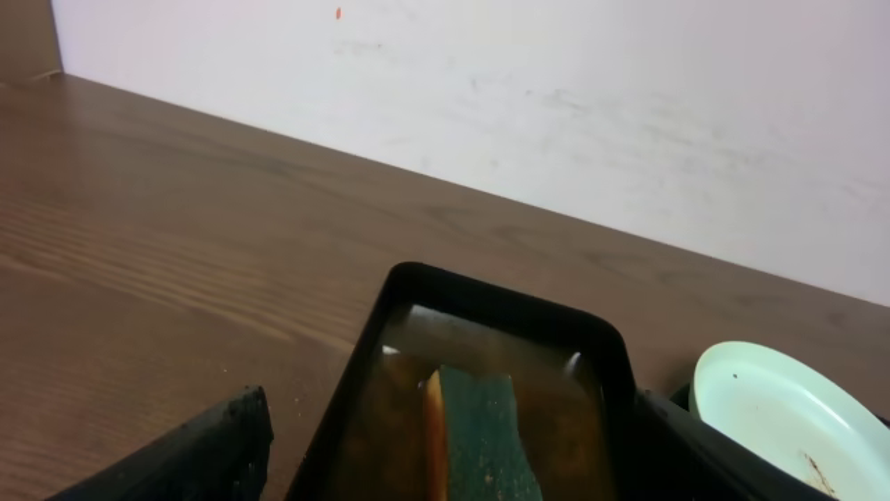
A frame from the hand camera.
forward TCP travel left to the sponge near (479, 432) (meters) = 0.114
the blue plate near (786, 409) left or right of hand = right
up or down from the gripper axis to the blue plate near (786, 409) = down
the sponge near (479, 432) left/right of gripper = right
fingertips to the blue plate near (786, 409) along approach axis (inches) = 7.8
